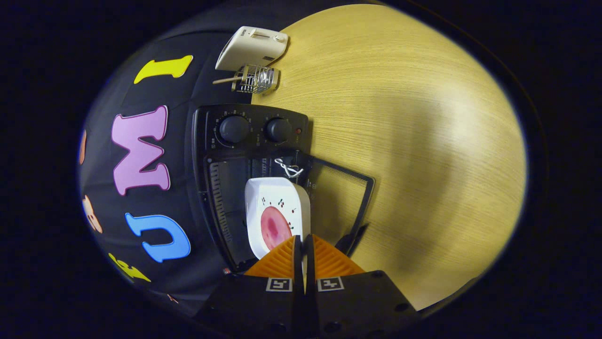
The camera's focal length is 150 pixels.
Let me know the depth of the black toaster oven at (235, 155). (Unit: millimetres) 173 millimetres
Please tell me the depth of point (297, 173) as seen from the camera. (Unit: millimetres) 232 millimetres
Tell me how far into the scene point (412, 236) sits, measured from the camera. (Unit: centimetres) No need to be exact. 17 centimetres
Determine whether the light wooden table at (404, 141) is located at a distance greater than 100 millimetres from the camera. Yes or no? yes
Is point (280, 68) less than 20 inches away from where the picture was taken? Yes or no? yes
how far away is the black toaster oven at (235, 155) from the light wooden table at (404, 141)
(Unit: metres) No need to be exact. 0.21 metres
